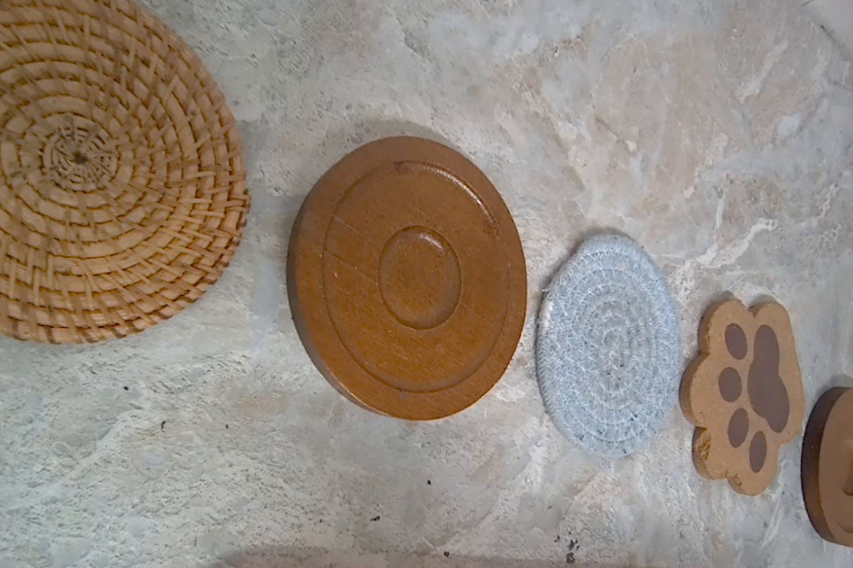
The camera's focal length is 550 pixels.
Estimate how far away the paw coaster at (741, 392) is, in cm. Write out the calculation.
Physical size ≈ 12.1 cm
Opposite edges: (726, 300), (758, 494)
Apparent size = √((758 - 726)² + (494 - 300)²) = 197 px
Distance = focal length · physical size / apparent size = 550 · 12.1 / 197 = 33.8 cm
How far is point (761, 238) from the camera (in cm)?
37.8
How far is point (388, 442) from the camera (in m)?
0.23
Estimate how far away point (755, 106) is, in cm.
37.9
